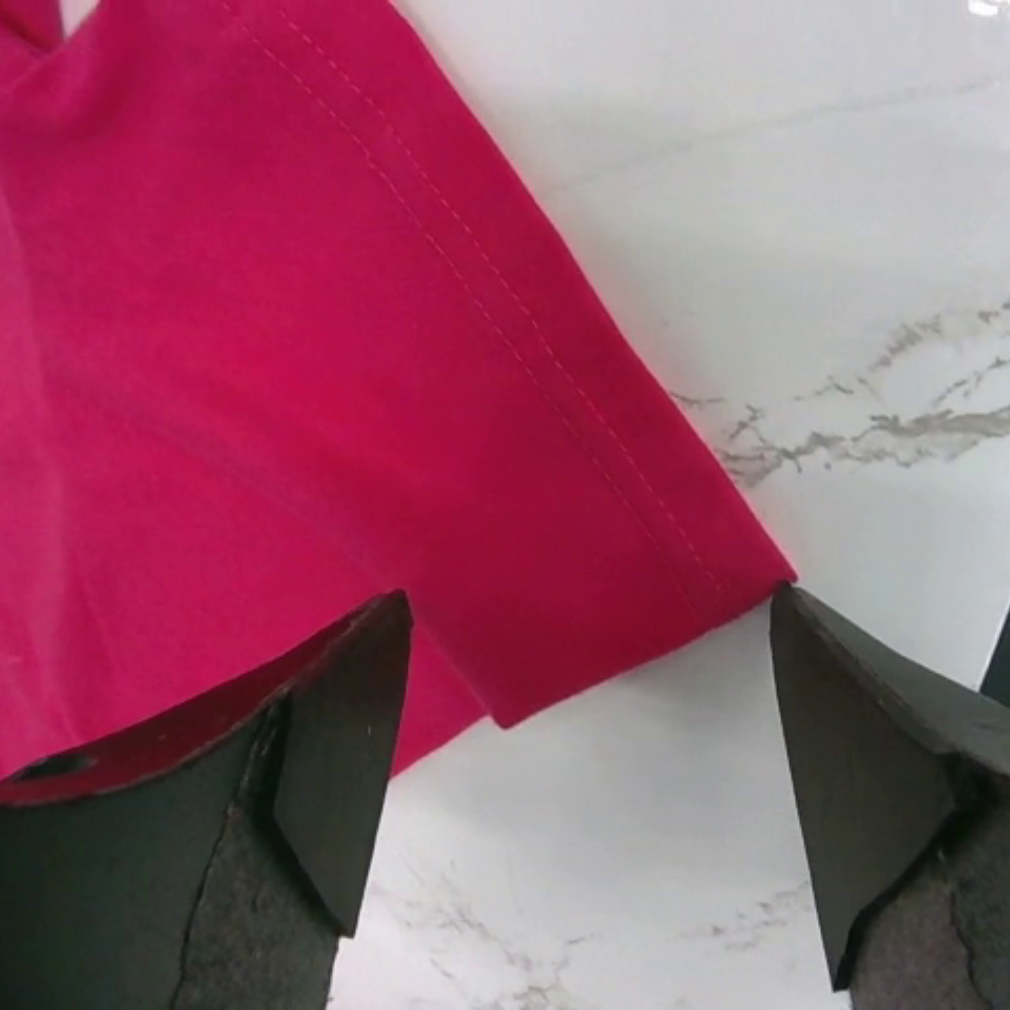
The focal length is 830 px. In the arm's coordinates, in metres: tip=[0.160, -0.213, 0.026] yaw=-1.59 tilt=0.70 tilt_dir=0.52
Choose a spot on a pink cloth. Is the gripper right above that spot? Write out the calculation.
Pink cloth: at (264, 358)
Going straight down, the gripper lands at: (614, 586)
Offset right in the image ≈ -0.078 m
Offset up in the image ≈ 0.042 m
Image right, in the arm's axes = (cos(yaw), sin(yaw)) = (cos(-1.59), sin(-1.59)) = (-0.019, -1.000)
Image up, in the arm's axes = (-sin(yaw), cos(yaw)) = (1.000, -0.019)
Move = offset right * image right + offset up * image up = -0.078 * (-0.019, -1.000) + 0.042 * (1.000, -0.019) = (0.043, 0.077) m
New position = tip + move = (0.160, -0.213) + (0.043, 0.077) = (0.203, -0.136) m
Length of the move = sqrt(0.043^2 + 0.077^2) = 0.088 m
Lined up (within 0.02 m)? 0.088 >= 0.02, so no
